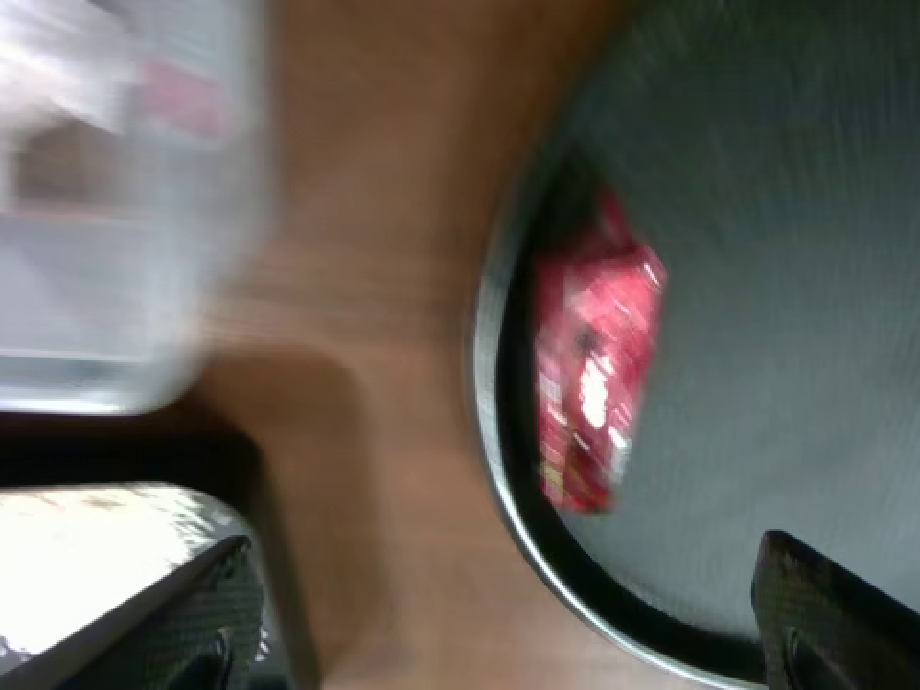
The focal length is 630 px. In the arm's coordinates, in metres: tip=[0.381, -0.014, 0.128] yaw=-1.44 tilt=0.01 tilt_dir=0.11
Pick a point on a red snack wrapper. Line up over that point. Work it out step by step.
Red snack wrapper: pixel (600, 280)
Where the gripper would land: (510, 285)
Gap right in the image: about 0.026 m
Gap up in the image: about 0.011 m
Image right, in the arm's axes = (cos(yaw), sin(yaw)) = (cos(-1.44), sin(-1.44)) = (0.130, -0.991)
Image up, in the arm's axes = (-sin(yaw), cos(yaw)) = (0.991, 0.130)
Move = gap right * image right + gap up * image up = 0.026 * (0.130, -0.991) + 0.011 * (0.991, 0.130) = (0.014, -0.024) m
New position = tip + move = (0.381, -0.014) + (0.014, -0.024) = (0.395, -0.038) m
Distance to move = sqrt(0.014^2 + (-0.024)^2) = 0.028 m
Lined up before moving (within 0.02 m)? 0.028 >= 0.02, so no
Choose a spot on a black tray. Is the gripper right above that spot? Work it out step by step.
Black tray: pixel (857, 152)
Where the gripper would land: (510, 285)
Gap right in the image: about 0.111 m
Gap up in the image: about 0.043 m
Image right, in the arm's axes = (cos(yaw), sin(yaw)) = (cos(-1.44), sin(-1.44)) = (0.130, -0.991)
Image up, in the arm's axes = (-sin(yaw), cos(yaw)) = (0.991, 0.130)
Move = gap right * image right + gap up * image up = 0.111 * (0.130, -0.991) + 0.043 * (0.991, 0.130) = (0.057, -0.104) m
New position = tip + move = (0.381, -0.014) + (0.057, -0.104) = (0.438, -0.118) m
Distance to move = sqrt(0.057^2 + (-0.104)^2) = 0.119 m
Lined up (within 0.02 m)? 0.119 >= 0.02, so no
